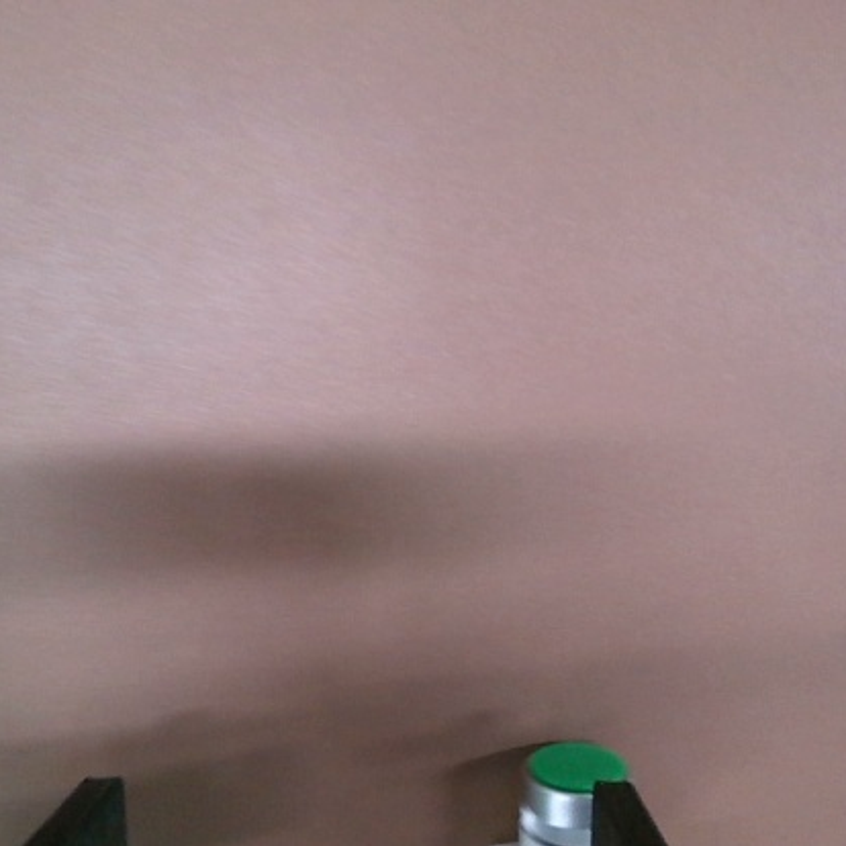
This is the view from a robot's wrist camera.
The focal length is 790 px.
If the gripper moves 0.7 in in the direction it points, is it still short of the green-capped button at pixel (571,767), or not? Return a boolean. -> true
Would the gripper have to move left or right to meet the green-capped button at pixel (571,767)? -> right
